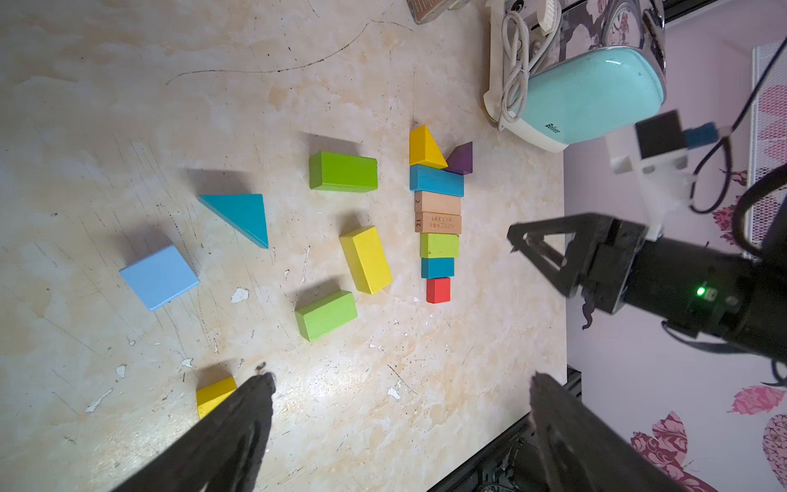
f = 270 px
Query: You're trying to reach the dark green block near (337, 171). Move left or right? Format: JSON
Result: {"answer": "left"}
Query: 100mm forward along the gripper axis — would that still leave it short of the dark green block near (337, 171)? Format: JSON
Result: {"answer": true}
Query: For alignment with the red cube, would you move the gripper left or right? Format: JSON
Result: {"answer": "right"}
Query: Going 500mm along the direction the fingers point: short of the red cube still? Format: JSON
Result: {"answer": false}
